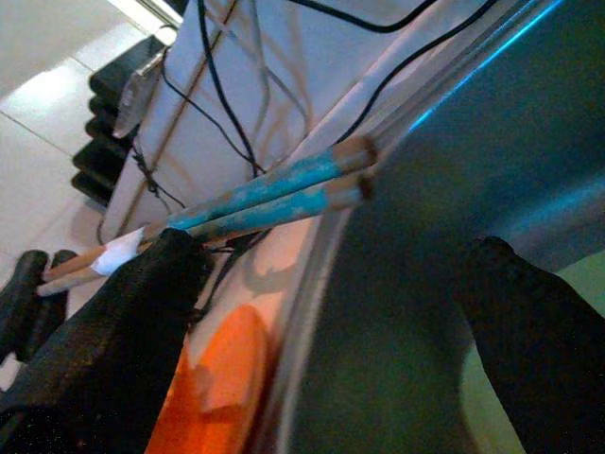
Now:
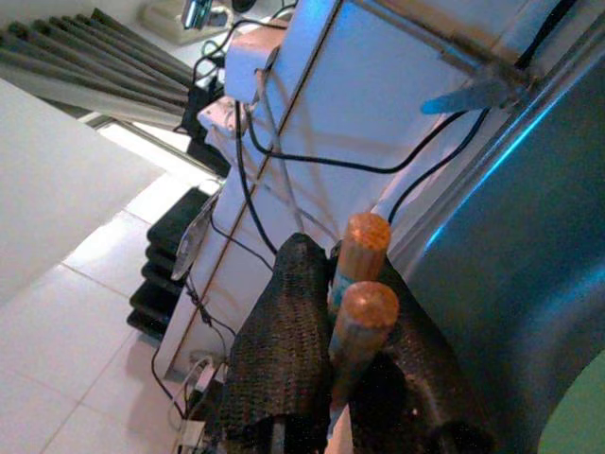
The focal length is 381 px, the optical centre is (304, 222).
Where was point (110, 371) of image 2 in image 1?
[51, 231]
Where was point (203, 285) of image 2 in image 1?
[154, 150]
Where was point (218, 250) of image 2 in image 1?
[172, 111]
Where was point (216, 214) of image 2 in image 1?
[169, 64]
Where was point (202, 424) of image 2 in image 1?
hidden
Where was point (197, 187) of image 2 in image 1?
[153, 35]
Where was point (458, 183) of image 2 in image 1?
[460, 62]
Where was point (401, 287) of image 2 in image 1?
on the gripper
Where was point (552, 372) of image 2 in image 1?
hidden
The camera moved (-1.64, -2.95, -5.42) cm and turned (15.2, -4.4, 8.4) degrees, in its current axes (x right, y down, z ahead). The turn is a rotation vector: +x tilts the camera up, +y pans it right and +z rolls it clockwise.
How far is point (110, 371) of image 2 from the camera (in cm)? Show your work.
In image 1: (51, 231)
Lens distortion: small
With the camera's turn undone = (51, 231) rotated by (-15.2, 4.4, -8.4) degrees = (90, 368)
Disparity in x = 90 - 110 = -20 px
Pixels from centre = 90 - 304 = -214 px
Depth = (focal length * move right - pixels from centre * move ahead) / disparity = (381 * (-1.64) - (-214) * (-5.42)) / (-20) = (-624.84 - 1159.88) / (-20) = -1784.72 / (-20) = 89.2 cm
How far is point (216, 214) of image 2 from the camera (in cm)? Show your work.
In image 1: (169, 64)
Lens distortion: small
With the camera's turn undone = (169, 64) rotated by (-15.2, 4.4, -8.4) degrees = (196, 192)
Disparity in y = 192 - 214 = -22 px
Pixels from centre = 192 - 222 = -30 px
Depth = (focal length * move down - pixels from centre * move ahead) / disparity = (381 * (-2.95) - (-30) * (-5.42)) / (-22) = (-1123.95 - 162.6) / (-22) = -1286.55 / (-22) = 58.5 cm
